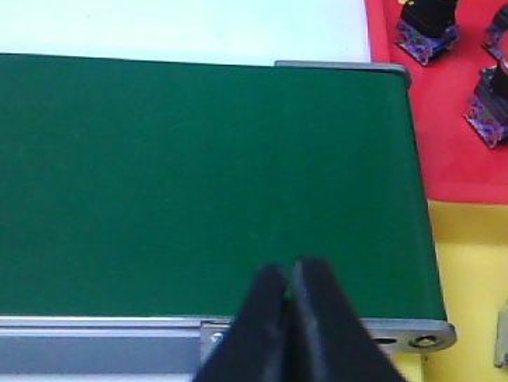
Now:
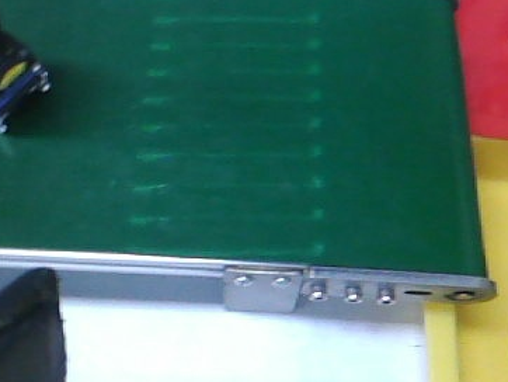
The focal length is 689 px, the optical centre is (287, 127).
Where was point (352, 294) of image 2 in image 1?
hidden
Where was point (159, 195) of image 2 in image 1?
[140, 256]
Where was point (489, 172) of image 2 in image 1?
[448, 236]
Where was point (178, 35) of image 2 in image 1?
[158, 113]
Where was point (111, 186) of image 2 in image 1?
[96, 249]
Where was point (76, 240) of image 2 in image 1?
[63, 300]
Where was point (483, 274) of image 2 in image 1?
[443, 318]
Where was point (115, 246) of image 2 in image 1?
[100, 304]
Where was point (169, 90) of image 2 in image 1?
[149, 162]
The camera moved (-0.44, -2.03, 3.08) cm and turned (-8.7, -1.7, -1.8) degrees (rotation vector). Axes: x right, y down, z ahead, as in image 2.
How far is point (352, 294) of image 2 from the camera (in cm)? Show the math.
In image 1: hidden, so can't triangulate
Estimated depth ≈ 28.7 cm
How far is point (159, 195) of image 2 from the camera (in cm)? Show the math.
In image 1: (140, 256)
Lens distortion: small
With the camera's turn undone = (140, 256) rotated by (8.7, 1.7, 1.8) degrees = (161, 145)
Shift in y = 145 - 195 = -50 px
Pixels from centre = 145 - 127 = 18 px
Depth = (focal length * move down - pixels from centre * move ahead) / shift = (689 * (-2.03) - 18 * 3.08) / (-50) = (-1398.67 - 55.44) / (-50) = -1454.11 / (-50) = 29.1 cm
